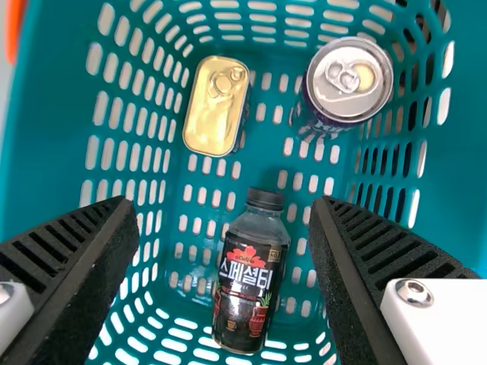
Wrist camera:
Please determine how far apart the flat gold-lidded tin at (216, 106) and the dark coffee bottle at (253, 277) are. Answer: about 17.4 centimeters
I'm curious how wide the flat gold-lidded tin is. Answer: about 5.7 centimeters
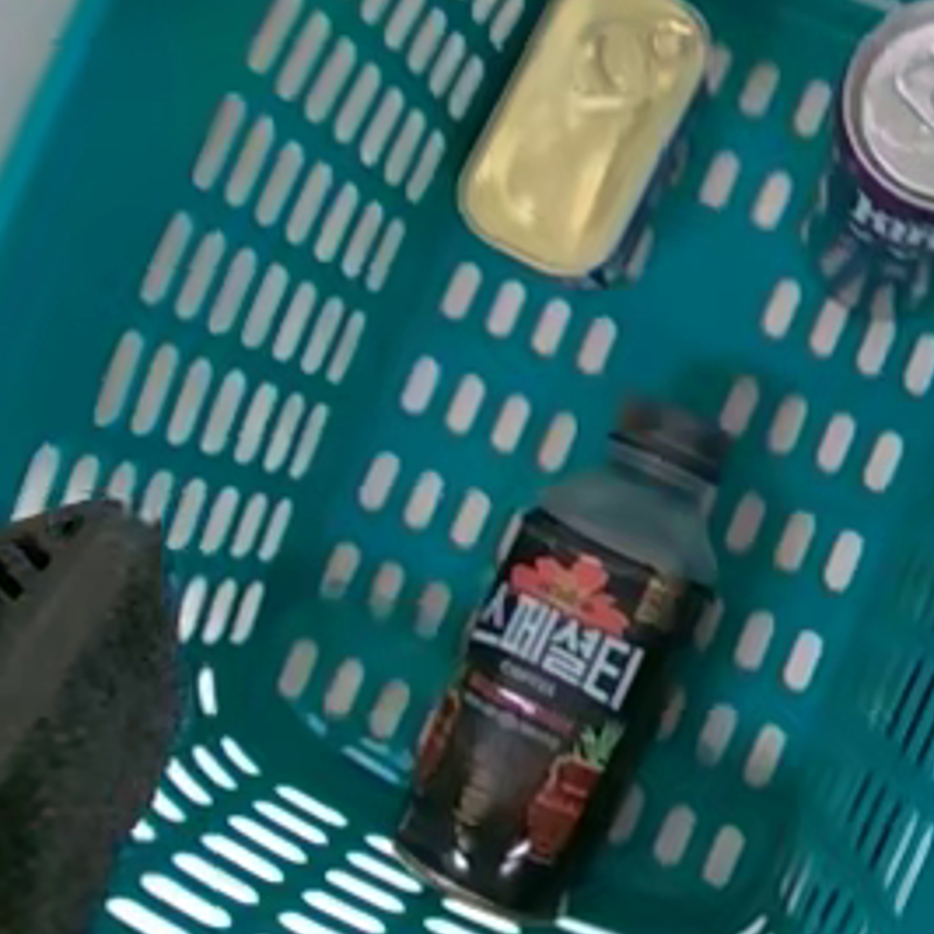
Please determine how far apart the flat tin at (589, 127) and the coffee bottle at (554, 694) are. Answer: about 18.2 centimeters
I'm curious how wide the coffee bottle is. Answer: about 5.8 centimeters
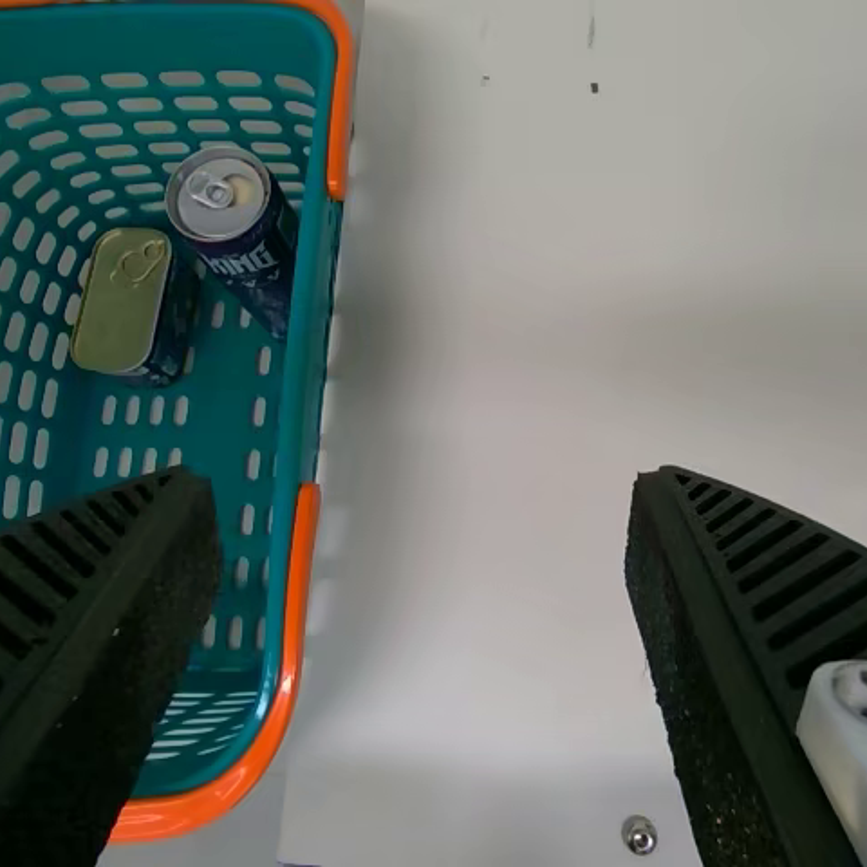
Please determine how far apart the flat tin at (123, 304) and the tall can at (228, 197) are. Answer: about 15.1 centimeters
